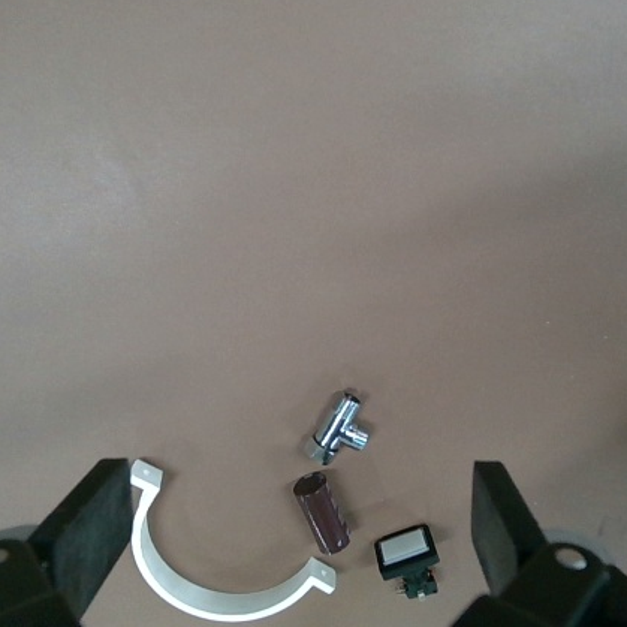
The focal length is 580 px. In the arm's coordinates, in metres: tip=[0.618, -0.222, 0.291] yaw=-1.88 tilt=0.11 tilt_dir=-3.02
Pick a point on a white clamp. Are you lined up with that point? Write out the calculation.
White clamp: at (217, 606)
Where the gripper would land: (308, 284)
Error right in the image ≈ -0.087 m
Error up in the image ≈ -0.282 m
Image right, in the arm's axes = (cos(yaw), sin(yaw)) = (cos(-1.88), sin(-1.88)) = (-0.304, -0.953)
Image up, in the arm's axes = (-sin(yaw), cos(yaw)) = (0.953, -0.304)
Move = error right × image right + error up × image up = -0.087 × (-0.304, -0.953) + (-0.282) × (0.953, -0.304) = (-0.242, 0.169) m
Goal = tip + move = (0.618, -0.222) + (-0.242, 0.169) = (0.376, -0.053) m
Length of the move = √((-0.242)² + 0.169²) = 0.295 m
Lined up (within 0.02 m)? 0.295 ≥ 0.02, so no
